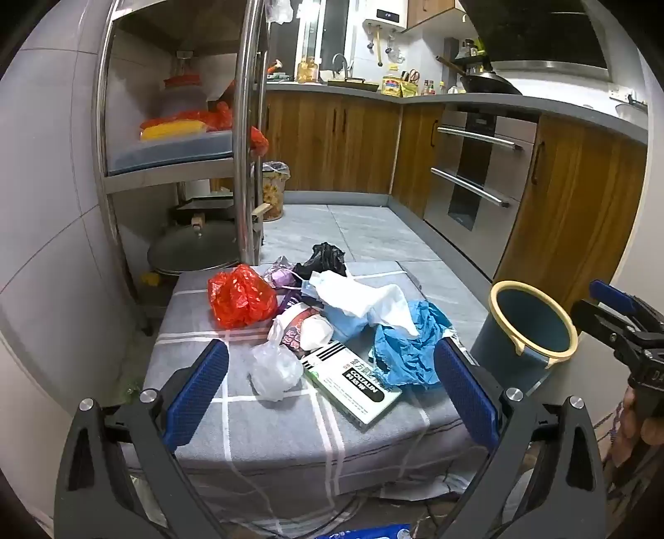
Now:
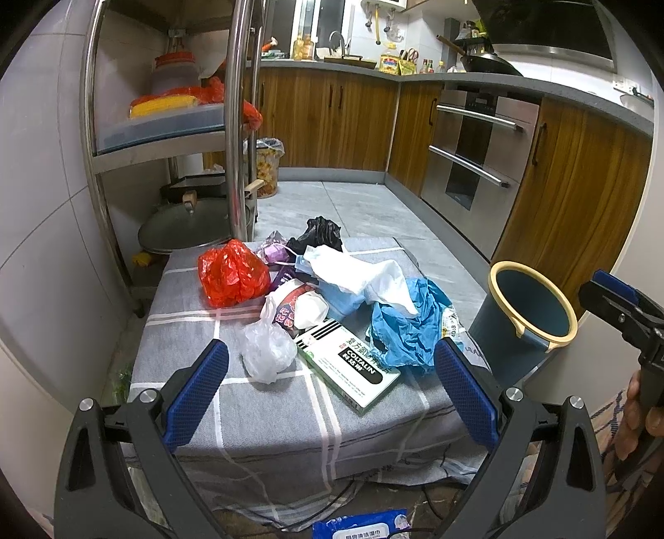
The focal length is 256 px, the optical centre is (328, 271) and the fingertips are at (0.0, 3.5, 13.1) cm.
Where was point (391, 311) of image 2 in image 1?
[393, 333]
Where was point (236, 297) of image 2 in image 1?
[245, 319]
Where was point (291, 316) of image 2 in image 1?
[297, 338]
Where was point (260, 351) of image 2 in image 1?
[268, 371]
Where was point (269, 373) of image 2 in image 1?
[277, 392]
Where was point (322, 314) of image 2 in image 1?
[327, 337]
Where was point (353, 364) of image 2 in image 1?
[357, 384]
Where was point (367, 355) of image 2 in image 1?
[370, 375]
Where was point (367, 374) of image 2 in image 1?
[369, 392]
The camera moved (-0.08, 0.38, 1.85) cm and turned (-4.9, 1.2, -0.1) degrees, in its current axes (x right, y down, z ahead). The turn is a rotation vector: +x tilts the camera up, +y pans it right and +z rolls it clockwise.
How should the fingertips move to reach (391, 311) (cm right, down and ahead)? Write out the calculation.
Match in image 1: (393, 333)
Lens distortion: small
Corrected for the turn = (393, 333) rotated by (4.9, -1.2, 0.1) degrees = (386, 310)
Disparity in x = 386 - 391 = -5 px, too small to triangulate
Depth: about 35.0 cm
Right of the camera: about 8.9 cm
Down from the camera: about 5.6 cm
From the fingertips = (right, down, depth) - fingertips = (8.9, 5.6, 35.0) - (0.0, 3.5, 13.1) = (8.9, 2.1, 21.9) cm
Between the fingers? no
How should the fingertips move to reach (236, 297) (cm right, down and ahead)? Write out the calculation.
Match in image 1: (245, 319)
Lens distortion: small
Corrected for the turn = (245, 319) rotated by (4.9, -1.2, 0.1) degrees = (240, 297)
Disparity in x = 240 - 236 = 4 px, too small to triangulate
Depth: about 34.8 cm
Right of the camera: about -13.1 cm
Down from the camera: about 3.7 cm
From the fingertips = (right, down, depth) - fingertips = (-13.1, 3.7, 34.8) - (0.0, 3.5, 13.1) = (-13.1, 0.2, 21.7) cm
Between the fingers? no
